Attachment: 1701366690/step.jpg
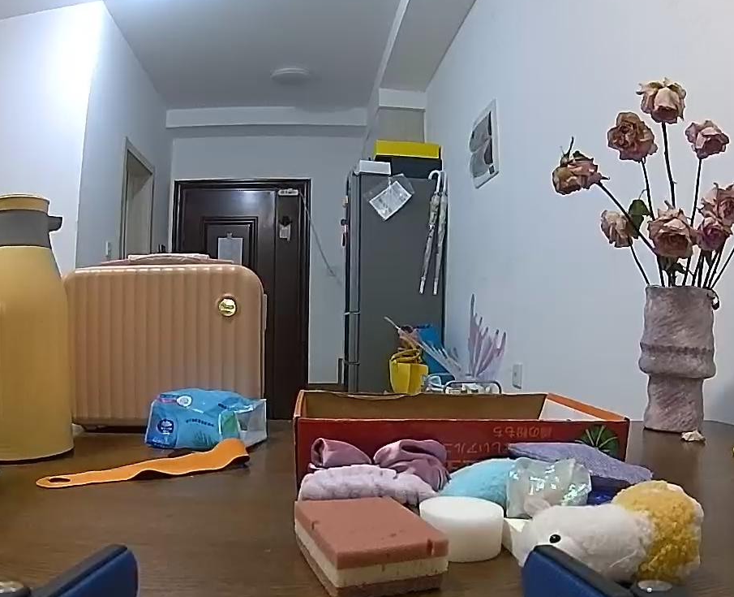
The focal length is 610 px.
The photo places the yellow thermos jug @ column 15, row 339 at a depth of 0.60m.
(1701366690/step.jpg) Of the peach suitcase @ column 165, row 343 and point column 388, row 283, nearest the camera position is the peach suitcase @ column 165, row 343.
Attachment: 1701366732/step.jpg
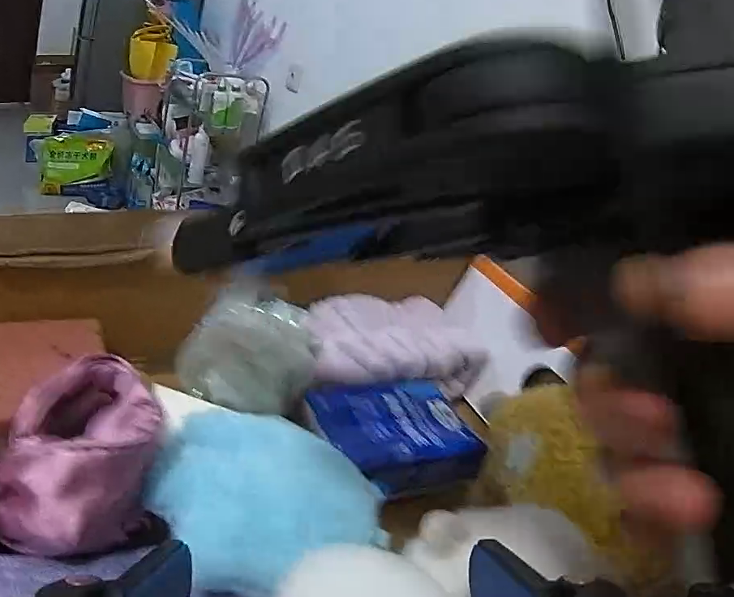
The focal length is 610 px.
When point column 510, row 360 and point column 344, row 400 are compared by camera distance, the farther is point column 510, row 360.
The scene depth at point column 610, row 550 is 0.19m.
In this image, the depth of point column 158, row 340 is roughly 0.29m.
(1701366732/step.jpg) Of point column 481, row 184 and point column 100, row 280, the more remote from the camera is point column 100, row 280.
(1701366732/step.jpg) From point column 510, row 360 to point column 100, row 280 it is 0.21m.
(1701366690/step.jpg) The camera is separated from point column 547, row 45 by 1.98m.
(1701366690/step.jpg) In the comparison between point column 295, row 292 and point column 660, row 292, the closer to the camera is point column 660, row 292.
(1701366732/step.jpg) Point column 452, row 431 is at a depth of 0.27m.
